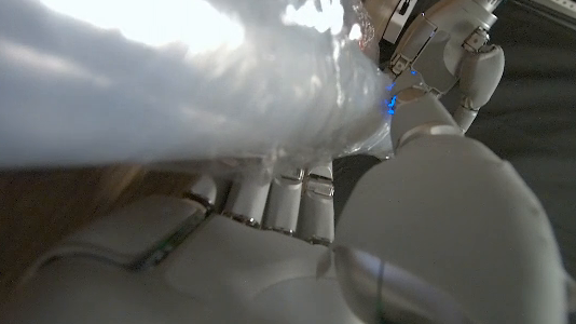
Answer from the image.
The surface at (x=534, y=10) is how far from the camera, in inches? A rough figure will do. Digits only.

32

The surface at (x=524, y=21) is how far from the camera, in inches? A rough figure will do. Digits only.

32

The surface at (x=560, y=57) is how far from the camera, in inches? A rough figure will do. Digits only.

30

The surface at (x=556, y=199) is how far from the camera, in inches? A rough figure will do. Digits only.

26

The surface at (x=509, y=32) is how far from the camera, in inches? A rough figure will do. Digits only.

32

